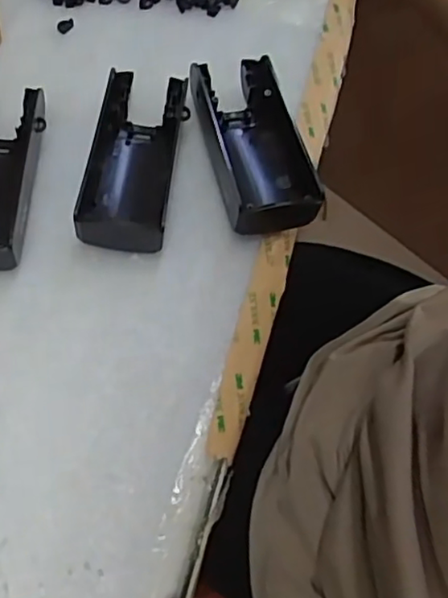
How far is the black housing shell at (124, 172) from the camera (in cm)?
33.3
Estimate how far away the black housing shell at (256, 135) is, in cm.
33.6
